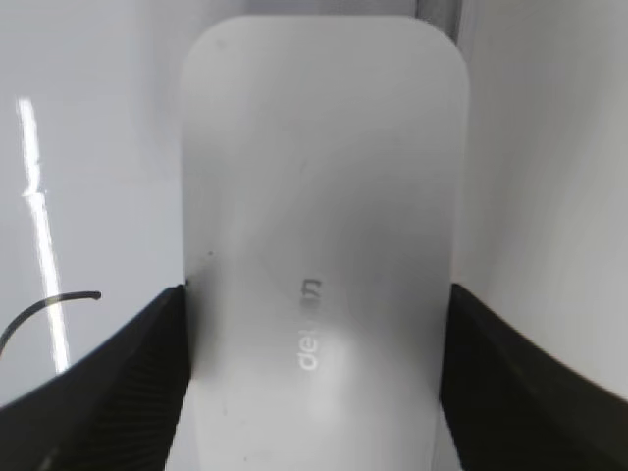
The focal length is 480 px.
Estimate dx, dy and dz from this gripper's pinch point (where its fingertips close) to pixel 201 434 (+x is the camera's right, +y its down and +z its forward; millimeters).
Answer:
(-27, 29, 0)

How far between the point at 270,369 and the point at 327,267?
0.095ft

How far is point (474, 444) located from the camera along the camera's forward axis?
0.10m

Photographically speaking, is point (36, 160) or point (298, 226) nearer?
point (298, 226)

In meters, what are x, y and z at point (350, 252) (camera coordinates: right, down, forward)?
(0.008, 0.008, 0.106)

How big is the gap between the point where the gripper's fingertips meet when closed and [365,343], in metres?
0.02

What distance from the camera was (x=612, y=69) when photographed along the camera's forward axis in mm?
159

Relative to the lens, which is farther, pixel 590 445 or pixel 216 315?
pixel 216 315

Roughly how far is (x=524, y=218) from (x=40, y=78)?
176 mm

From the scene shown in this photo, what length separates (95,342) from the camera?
0.20 metres

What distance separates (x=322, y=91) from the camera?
0.325ft

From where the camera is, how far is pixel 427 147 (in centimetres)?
10.1

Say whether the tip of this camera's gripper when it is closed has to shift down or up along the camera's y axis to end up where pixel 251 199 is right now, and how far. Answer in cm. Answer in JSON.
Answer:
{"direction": "up", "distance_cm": 2.9}

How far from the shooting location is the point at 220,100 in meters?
0.10

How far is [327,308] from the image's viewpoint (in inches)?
4.30

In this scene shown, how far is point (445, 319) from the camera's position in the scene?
108mm

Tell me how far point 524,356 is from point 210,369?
7.0 centimetres

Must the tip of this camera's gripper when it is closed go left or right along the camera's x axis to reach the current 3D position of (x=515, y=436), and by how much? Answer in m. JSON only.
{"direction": "right", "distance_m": 0.033}

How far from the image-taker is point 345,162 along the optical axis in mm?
102

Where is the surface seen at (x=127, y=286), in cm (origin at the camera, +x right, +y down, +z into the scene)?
(-7.3, 2.6, 18.7)

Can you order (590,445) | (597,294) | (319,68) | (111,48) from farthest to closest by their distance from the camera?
(597,294), (111,48), (319,68), (590,445)

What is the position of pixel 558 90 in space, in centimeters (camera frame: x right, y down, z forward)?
(8.1, -4.2, 16.3)

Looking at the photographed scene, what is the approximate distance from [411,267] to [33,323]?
0.17 meters

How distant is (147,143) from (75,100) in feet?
0.09

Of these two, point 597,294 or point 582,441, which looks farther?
point 597,294

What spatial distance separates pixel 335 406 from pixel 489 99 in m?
0.11

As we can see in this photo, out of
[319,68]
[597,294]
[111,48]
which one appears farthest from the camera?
[597,294]
